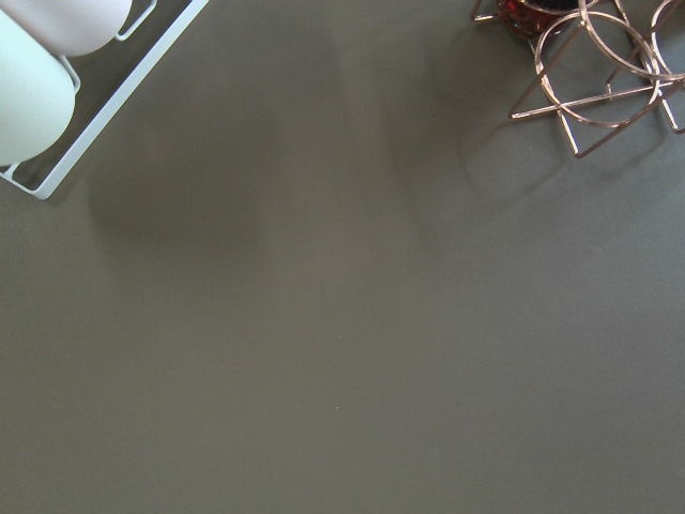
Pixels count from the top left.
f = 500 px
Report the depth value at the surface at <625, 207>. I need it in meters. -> 0.406 metres.
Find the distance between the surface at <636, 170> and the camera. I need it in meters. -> 0.416 metres.
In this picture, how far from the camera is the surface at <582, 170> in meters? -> 0.413 metres.
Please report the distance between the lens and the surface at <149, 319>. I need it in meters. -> 0.358 metres.
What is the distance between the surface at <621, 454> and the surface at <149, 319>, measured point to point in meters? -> 0.353 metres.
